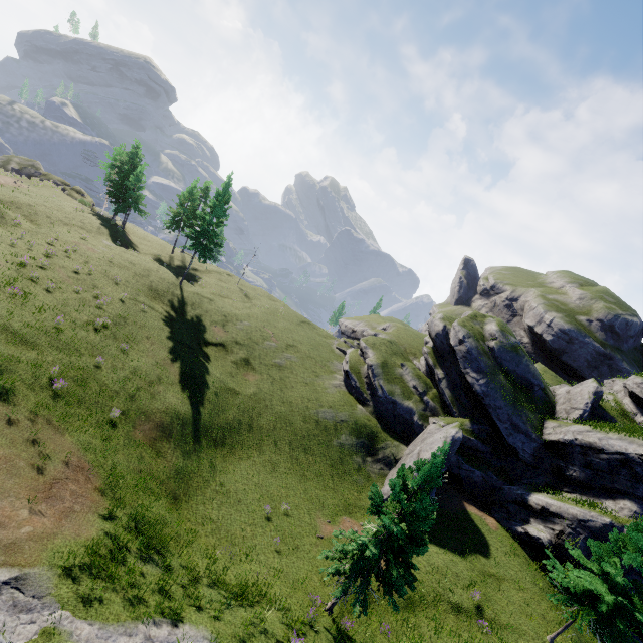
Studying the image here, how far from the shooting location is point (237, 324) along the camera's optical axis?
41719mm

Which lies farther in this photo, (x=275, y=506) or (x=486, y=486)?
(x=486, y=486)

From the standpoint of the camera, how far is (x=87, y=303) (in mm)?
26422

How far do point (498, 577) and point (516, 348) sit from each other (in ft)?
66.8

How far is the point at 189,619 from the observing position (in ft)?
38.1

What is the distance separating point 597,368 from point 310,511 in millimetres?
46878

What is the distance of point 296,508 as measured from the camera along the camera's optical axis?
23.5m

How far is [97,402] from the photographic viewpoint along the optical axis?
64.1ft

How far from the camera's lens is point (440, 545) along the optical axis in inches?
937

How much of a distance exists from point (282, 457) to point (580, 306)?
53.9 m

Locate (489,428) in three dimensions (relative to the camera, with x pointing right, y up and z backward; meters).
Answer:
(16.83, -10.70, -32.16)

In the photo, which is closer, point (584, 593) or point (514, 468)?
point (584, 593)

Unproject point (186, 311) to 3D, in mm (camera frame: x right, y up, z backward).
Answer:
(-15696, 1109, -37344)

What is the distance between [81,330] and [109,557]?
55.0 feet

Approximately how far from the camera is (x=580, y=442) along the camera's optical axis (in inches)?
987

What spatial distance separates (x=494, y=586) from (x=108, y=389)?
1122 inches

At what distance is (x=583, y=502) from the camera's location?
2316 cm

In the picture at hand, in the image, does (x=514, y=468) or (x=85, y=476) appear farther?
(x=514, y=468)

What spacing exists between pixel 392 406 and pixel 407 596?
58.0ft

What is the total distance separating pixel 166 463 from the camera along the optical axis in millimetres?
20672

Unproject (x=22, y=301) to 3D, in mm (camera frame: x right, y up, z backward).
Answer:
(-18652, 1223, -20062)

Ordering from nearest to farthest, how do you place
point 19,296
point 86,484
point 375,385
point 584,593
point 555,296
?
point 86,484, point 584,593, point 19,296, point 375,385, point 555,296

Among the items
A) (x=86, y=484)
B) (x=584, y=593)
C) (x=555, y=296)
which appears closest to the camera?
(x=86, y=484)
